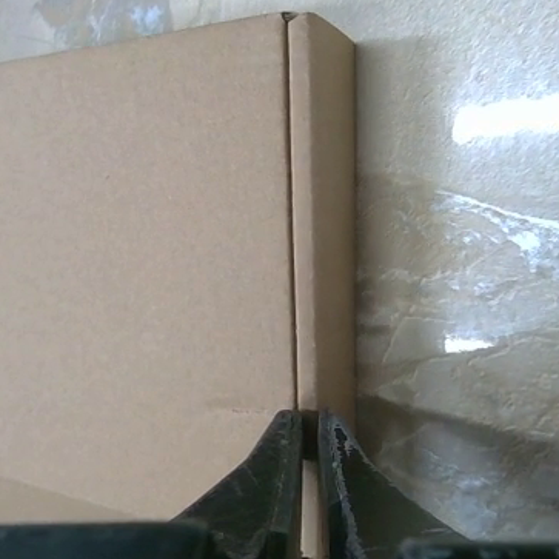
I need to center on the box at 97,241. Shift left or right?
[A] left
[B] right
[A]
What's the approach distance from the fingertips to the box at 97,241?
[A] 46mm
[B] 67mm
[A]
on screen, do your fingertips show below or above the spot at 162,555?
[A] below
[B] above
[B]
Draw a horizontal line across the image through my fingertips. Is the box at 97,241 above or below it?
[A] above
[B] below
[A]
